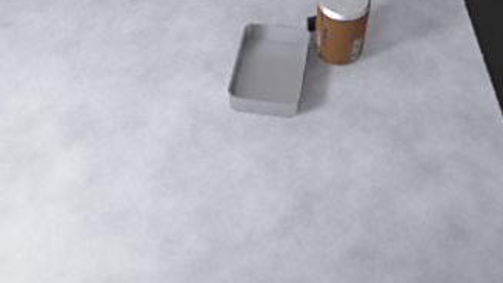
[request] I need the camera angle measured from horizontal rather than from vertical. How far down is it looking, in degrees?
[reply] 61
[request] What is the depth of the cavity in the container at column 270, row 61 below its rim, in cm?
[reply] 3.3
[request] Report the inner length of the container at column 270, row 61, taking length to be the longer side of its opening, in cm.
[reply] 13.3
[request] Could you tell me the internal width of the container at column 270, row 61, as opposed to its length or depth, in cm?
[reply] 9.4
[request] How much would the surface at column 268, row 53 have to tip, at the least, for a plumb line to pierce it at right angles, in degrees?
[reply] 0
